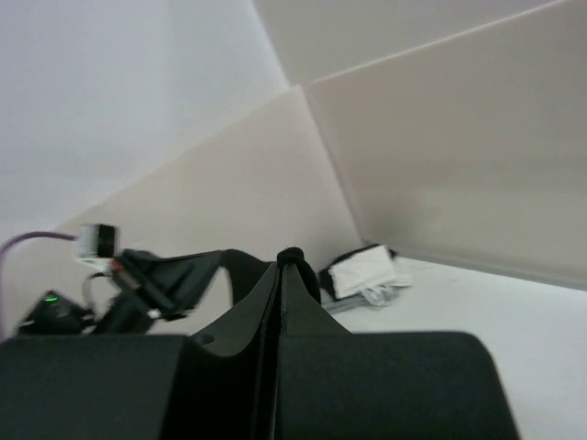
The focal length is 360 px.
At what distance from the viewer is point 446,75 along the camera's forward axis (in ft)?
2.248

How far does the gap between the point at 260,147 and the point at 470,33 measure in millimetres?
525

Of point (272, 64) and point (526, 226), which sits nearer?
point (526, 226)

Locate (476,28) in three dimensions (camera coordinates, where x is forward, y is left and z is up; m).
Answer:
(0.604, -0.308, 0.330)

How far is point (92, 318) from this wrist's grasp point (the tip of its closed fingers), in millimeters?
362

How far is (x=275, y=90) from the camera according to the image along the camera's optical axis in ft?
3.347

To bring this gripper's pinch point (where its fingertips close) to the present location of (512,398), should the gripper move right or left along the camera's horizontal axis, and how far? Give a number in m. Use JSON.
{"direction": "right", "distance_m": 0.375}

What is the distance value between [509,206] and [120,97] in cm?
86.9

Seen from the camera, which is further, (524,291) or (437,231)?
(437,231)

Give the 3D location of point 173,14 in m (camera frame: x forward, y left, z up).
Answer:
(0.826, 0.281, 0.484)

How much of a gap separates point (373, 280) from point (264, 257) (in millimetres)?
296

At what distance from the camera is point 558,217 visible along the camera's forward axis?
0.699 meters

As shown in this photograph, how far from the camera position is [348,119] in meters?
0.940

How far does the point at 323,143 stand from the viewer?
1074mm

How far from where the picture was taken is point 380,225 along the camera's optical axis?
112.8cm

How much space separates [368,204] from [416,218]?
167 mm

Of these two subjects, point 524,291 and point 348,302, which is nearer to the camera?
point 524,291

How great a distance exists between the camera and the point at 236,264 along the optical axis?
16.22 inches

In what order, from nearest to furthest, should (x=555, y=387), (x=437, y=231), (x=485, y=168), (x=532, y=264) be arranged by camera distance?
(x=555, y=387) < (x=485, y=168) < (x=532, y=264) < (x=437, y=231)

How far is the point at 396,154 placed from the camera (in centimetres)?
89.6

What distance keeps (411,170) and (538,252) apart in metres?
0.332

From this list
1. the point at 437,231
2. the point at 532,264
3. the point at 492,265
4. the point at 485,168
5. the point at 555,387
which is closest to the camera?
the point at 555,387

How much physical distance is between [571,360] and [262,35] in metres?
1.009

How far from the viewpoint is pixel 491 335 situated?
72.3 centimetres

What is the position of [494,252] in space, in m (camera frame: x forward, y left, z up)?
(0.862, -0.481, -0.070)

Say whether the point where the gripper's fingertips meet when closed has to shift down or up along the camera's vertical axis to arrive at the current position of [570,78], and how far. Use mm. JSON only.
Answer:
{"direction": "up", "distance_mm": 243}

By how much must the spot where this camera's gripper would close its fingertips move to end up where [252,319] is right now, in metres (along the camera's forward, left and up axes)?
(-0.061, 0.005, -0.004)
